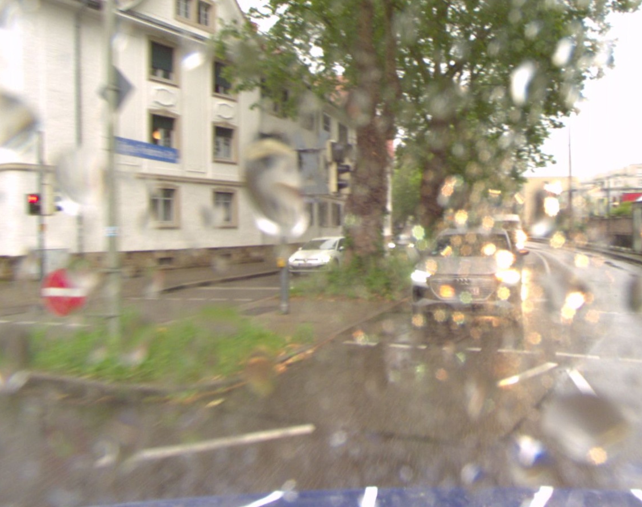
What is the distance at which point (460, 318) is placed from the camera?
27.6 ft

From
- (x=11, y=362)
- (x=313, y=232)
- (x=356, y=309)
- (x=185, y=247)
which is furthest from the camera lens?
(x=313, y=232)

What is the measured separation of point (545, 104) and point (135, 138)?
15.3 metres

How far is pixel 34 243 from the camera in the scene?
727 inches

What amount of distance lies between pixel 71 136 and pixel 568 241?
3704 centimetres

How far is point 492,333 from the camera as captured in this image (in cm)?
831

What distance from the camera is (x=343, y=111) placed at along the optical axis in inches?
1409

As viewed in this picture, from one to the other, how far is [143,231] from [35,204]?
21.1 ft

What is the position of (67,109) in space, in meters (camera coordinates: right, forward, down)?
(-8.79, 19.09, -5.12)

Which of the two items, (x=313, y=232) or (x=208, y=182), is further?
(x=313, y=232)

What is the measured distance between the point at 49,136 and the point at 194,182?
5.70 m

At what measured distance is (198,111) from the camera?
2283 centimetres

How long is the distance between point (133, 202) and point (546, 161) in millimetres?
26090

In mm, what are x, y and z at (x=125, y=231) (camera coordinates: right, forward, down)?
(-7246, 20580, -871)

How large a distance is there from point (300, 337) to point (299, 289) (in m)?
6.20

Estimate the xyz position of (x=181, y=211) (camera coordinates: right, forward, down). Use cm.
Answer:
(-568, 2232, -177)

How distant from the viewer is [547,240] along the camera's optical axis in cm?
4965

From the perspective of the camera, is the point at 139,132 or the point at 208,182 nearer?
the point at 139,132

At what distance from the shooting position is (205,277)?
64.6 ft

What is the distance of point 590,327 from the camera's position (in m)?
8.52

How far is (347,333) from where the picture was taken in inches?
340

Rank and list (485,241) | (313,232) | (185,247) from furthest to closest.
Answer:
(313,232) → (185,247) → (485,241)

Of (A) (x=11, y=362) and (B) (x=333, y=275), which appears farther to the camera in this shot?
(B) (x=333, y=275)
